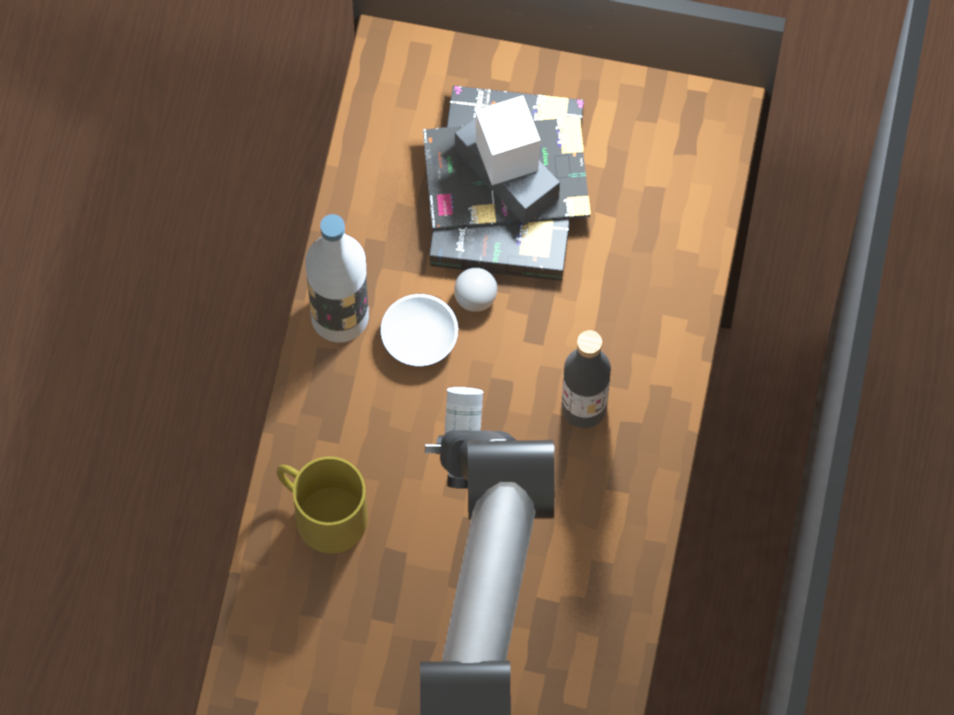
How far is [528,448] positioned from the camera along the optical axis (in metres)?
4.406

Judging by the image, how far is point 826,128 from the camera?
19.900 feet

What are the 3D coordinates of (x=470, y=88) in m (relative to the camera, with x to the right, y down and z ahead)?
(-0.009, -0.359, 5.083)

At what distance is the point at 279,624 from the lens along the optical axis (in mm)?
4852

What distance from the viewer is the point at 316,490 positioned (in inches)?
193.23

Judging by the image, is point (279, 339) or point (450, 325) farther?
point (279, 339)

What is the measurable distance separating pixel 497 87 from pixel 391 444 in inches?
20.89

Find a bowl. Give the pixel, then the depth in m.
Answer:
(419, 330), 4.994 m

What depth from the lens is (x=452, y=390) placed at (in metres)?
4.669

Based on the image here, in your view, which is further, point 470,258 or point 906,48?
point 470,258

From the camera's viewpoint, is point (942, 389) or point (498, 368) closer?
point (498, 368)

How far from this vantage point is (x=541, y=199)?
4967 mm

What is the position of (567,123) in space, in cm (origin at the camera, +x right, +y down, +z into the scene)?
(12.1, -31.1, 505.5)

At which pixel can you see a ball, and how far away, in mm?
(475, 290), 4960 mm

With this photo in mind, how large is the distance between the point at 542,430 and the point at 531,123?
401 mm

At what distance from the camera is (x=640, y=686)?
4.823m

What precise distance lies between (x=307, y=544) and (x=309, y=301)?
1.035ft

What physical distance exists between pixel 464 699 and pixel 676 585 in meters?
1.625

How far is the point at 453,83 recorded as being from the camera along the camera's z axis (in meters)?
5.128
